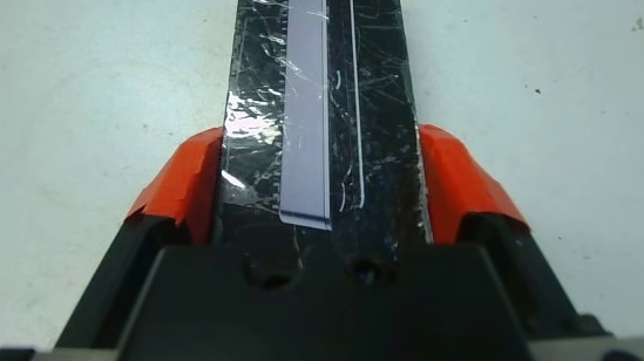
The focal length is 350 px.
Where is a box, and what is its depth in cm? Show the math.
Position in the image: (322, 163)
Edges: (228, 102), (413, 108)
Size in the image = sqrt((413 - 228)**2 + (108 - 102)**2) = 185 px
Actual size ~ 5.5 cm
Depth = focal length * actual size / size in the image = 350 * 5.5 / 185 = 10.4 cm
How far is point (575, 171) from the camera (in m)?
0.129
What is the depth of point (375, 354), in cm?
4.6
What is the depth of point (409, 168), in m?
0.098
